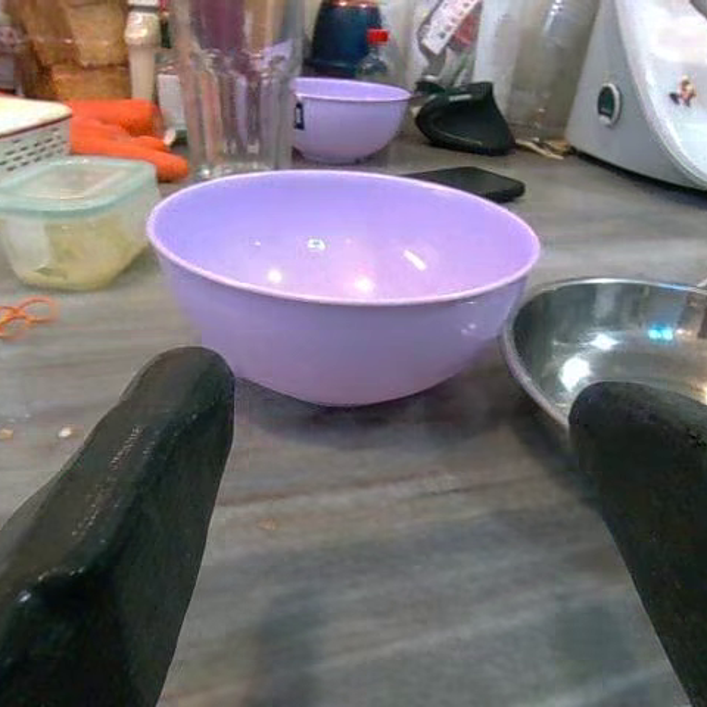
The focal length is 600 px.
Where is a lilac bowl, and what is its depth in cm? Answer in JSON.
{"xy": [345, 287], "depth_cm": 27.0}
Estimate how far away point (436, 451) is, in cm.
20.8
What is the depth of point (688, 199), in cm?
55.3
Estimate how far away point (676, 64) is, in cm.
52.5
